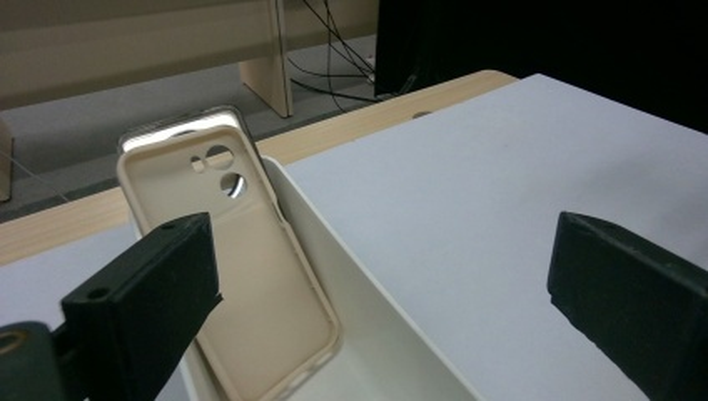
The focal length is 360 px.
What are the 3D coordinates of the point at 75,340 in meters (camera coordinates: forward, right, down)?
(0.058, -0.045, 0.022)

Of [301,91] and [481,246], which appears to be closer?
[481,246]

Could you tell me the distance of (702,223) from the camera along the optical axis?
35.6cm

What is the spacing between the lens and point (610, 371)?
24.7cm

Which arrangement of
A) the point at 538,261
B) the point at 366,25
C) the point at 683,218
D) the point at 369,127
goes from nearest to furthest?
the point at 538,261, the point at 683,218, the point at 369,127, the point at 366,25

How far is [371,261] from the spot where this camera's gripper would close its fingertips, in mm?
207

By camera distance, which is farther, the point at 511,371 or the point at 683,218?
the point at 683,218

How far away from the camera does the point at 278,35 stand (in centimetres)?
157.0

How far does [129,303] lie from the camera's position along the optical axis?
0.201ft

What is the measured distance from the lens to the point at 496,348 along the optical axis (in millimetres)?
258

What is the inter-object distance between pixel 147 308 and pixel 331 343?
0.199 m

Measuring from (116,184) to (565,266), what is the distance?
1.715m

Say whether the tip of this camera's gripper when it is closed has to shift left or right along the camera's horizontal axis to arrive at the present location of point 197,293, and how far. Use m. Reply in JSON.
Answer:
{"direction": "left", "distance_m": 0.046}

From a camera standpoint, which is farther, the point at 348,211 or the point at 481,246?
the point at 348,211

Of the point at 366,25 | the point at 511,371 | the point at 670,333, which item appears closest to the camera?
the point at 670,333

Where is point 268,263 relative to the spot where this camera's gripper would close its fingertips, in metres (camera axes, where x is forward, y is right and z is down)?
(0.128, -0.067, 0.034)

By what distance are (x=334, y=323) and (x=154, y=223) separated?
0.132m

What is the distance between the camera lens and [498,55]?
1268mm

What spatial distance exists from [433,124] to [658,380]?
452 mm

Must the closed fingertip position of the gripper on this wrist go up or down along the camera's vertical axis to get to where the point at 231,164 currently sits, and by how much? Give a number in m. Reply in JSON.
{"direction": "up", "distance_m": 0.032}

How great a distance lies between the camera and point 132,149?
0.212m

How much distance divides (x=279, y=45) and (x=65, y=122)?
120.5 centimetres

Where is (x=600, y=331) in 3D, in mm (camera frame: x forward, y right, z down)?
(80, 55, 29)

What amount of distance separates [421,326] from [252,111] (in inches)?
71.03

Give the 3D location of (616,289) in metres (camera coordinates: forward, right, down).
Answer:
(0.075, 0.055, 0.019)

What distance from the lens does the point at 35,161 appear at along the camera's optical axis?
5.207 feet

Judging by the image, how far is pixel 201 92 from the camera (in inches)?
82.99
